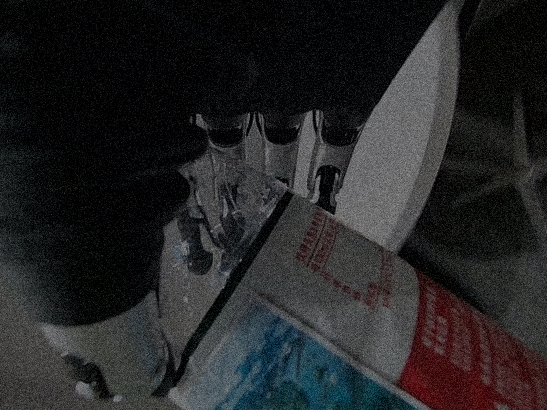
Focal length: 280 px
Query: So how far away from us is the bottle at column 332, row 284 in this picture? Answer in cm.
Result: 9.1
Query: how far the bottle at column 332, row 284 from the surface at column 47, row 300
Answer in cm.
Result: 7.4
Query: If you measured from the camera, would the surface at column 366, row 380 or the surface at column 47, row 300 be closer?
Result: surface at column 47, row 300
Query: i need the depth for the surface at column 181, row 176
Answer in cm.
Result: 6.0
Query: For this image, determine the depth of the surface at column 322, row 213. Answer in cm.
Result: 10.2
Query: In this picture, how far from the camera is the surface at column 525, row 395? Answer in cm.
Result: 8.9
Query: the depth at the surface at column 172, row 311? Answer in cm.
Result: 8.6
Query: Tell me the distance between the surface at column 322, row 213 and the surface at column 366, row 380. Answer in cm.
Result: 5.3
